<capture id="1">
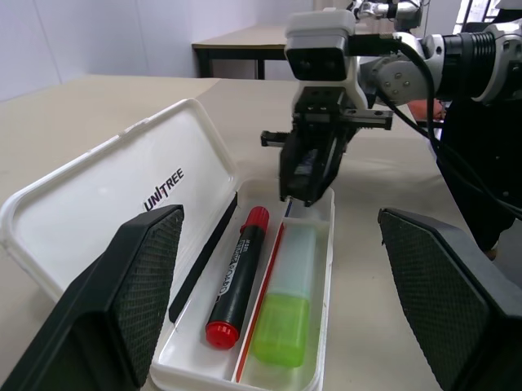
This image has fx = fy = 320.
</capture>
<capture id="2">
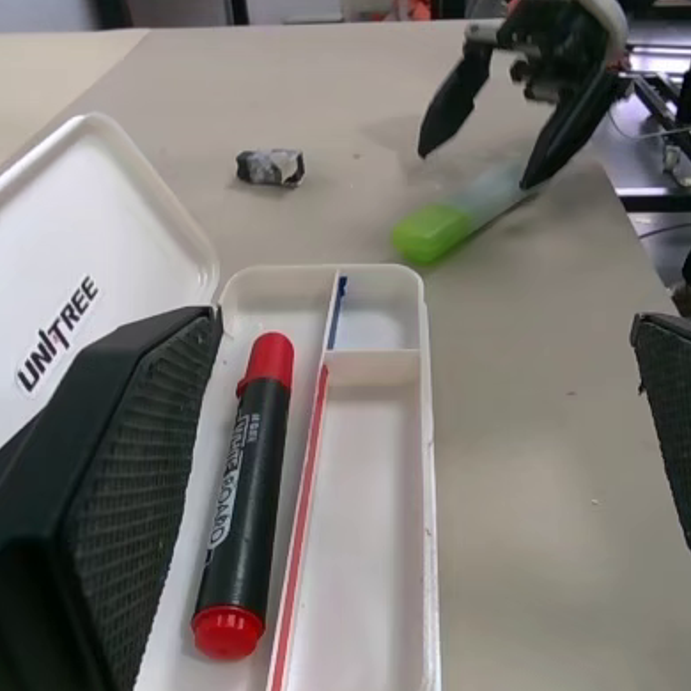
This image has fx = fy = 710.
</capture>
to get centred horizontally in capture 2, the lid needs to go right.
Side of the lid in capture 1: left.
